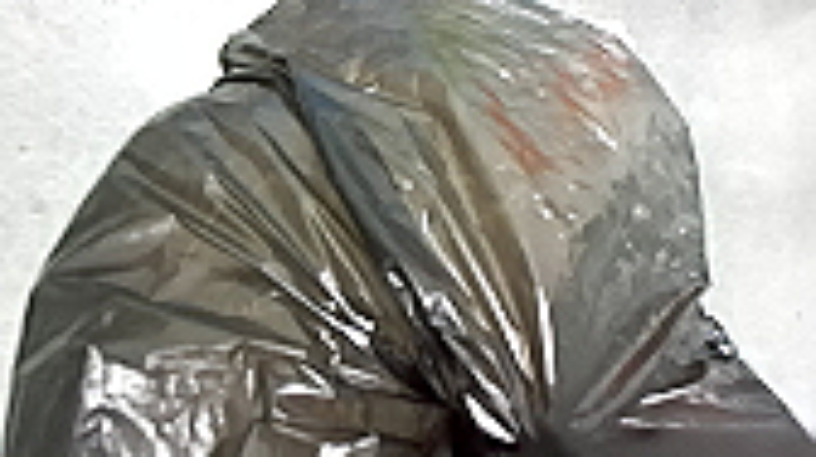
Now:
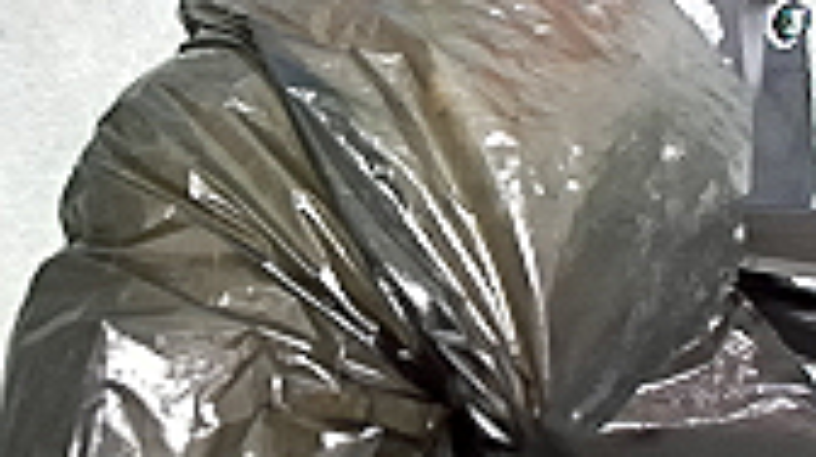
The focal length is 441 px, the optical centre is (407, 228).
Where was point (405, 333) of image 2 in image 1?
moved
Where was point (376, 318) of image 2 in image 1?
moved
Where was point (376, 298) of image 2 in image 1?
moved
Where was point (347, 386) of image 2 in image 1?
moved
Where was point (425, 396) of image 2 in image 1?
moved
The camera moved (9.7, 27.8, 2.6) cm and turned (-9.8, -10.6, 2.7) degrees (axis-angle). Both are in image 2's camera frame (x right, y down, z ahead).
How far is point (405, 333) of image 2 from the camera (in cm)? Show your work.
Match in image 1: it moved, so can't triangulate
Depth by eye ≈ 11.9 cm
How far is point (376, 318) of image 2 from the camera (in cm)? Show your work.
Match in image 1: it moved, so can't triangulate
Depth by eye ≈ 12.0 cm
